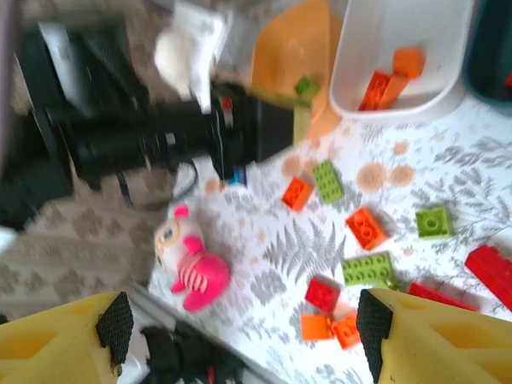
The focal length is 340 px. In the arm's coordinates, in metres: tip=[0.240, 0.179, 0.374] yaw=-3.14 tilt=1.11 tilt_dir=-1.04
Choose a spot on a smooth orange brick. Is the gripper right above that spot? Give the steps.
Smooth orange brick: at (315, 326)
Spot straight below the gripper: (506, 321)
Error right in the picture ≈ -0.203 m
Error up in the picture ≈ 0.001 m
Picture right, in the arm's axes = (cos(yaw), sin(yaw)) = (cos(-3.14), sin(-3.14)) = (-1.000, -0.002)
Picture up, in the arm's axes = (-sin(yaw), cos(yaw)) = (0.002, -1.000)
Move = error right * picture right + error up * picture up = -0.203 * (-1.000, -0.002) + 0.001 * (0.002, -1.000) = (0.203, -0.001) m
Goal = tip + move = (0.240, 0.179) + (0.203, -0.001) = (0.443, 0.178) m
Distance to move = sqrt(0.203^2 + (-0.001)^2) = 0.203 m
Lined up (within 0.02 m)? 0.203 >= 0.02, so no
